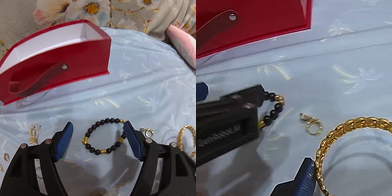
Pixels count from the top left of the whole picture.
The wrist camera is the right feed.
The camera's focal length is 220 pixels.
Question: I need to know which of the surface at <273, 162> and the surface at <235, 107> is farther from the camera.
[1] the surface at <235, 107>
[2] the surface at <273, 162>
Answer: [2]

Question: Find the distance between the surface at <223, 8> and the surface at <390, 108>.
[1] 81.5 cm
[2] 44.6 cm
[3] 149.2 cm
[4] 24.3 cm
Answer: [4]

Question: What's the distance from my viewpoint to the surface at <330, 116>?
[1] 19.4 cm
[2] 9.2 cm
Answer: [1]

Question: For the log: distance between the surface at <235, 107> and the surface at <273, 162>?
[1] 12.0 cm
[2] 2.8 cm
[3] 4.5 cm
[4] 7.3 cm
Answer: [4]

